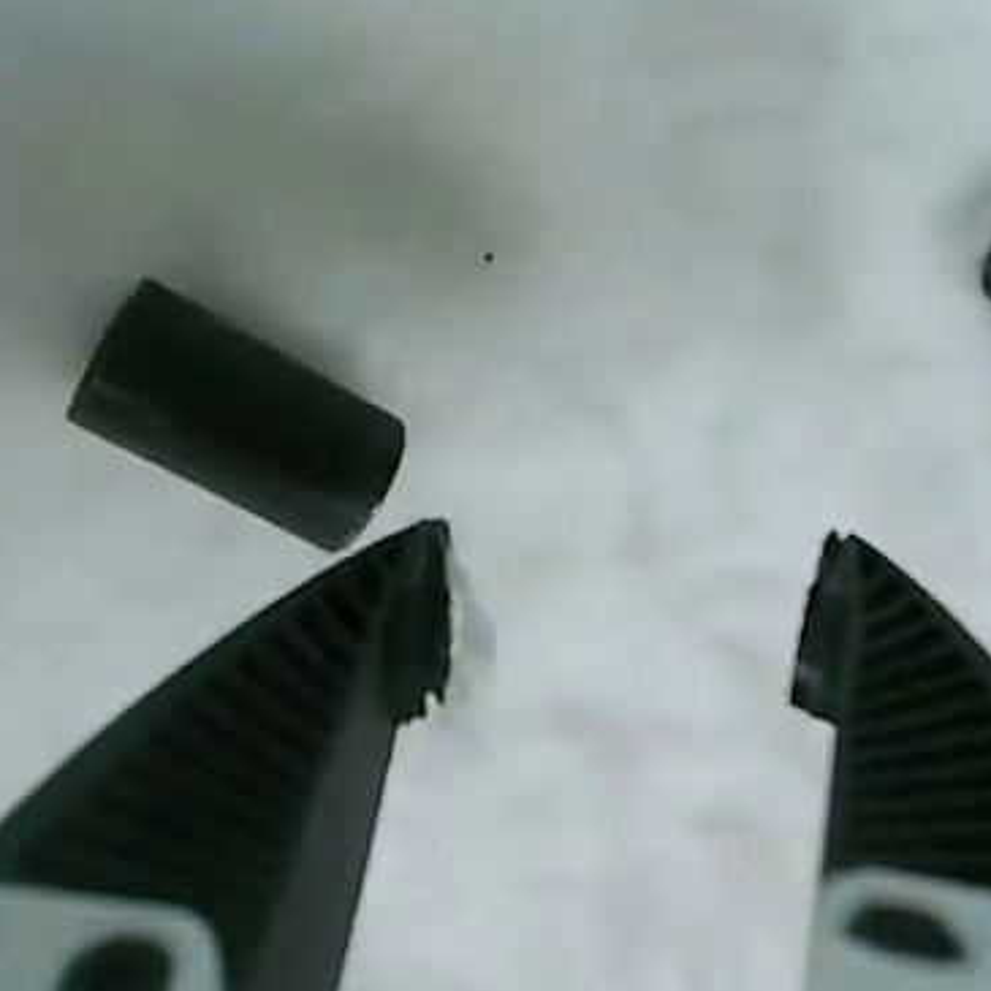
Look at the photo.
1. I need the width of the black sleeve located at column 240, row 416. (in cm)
About 1.7 centimetres.
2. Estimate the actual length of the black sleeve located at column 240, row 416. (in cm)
It's about 3.3 centimetres long.
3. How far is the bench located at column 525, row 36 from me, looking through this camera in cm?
Roughly 14.6 centimetres.
